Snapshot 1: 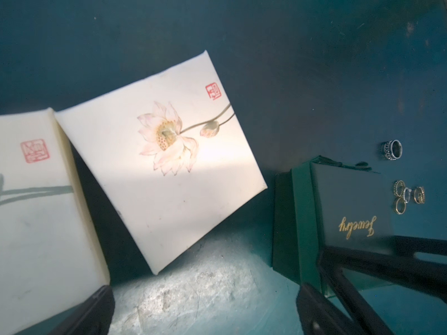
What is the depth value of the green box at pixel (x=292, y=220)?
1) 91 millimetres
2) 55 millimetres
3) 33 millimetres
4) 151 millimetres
4) 151 millimetres
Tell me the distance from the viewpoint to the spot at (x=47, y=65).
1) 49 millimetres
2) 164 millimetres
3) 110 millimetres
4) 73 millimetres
3) 110 millimetres
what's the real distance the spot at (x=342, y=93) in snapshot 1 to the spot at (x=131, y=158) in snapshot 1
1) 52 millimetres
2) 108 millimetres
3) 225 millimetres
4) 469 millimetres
3) 225 millimetres
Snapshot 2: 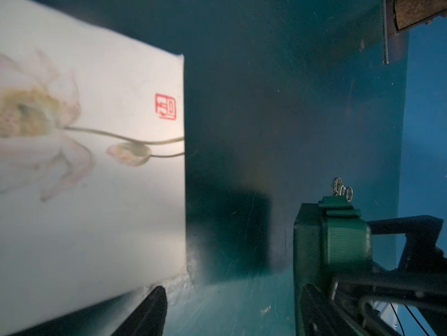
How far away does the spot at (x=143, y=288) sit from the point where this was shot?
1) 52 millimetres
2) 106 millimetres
2) 106 millimetres
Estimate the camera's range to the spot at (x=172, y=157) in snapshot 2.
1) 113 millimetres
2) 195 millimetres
1) 113 millimetres
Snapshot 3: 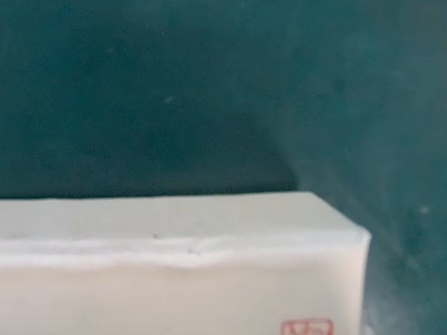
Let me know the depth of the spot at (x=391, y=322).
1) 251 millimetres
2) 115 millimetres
2) 115 millimetres
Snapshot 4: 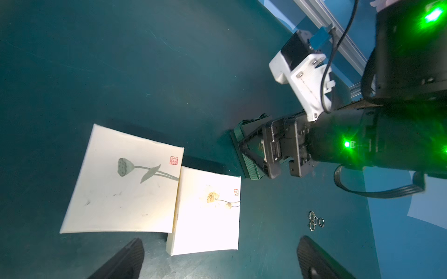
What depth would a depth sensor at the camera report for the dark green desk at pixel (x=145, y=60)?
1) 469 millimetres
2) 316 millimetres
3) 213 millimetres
3) 213 millimetres
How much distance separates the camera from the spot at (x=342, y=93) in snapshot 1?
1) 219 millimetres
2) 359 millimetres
1) 219 millimetres
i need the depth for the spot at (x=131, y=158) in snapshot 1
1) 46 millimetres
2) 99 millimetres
2) 99 millimetres
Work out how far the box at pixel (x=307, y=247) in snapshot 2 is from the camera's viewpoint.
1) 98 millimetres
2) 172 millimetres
1) 98 millimetres
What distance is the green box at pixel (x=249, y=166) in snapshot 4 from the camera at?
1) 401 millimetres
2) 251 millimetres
2) 251 millimetres
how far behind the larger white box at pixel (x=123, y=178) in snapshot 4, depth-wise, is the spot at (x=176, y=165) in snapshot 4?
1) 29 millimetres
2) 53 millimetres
1) 29 millimetres
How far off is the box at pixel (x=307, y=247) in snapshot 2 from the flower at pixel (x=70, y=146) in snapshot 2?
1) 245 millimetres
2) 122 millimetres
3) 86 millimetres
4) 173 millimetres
2) 122 millimetres
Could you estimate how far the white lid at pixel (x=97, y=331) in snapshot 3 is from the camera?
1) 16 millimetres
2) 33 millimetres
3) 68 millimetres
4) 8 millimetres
3) 68 millimetres
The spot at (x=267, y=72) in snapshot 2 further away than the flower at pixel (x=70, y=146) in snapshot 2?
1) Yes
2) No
1) Yes
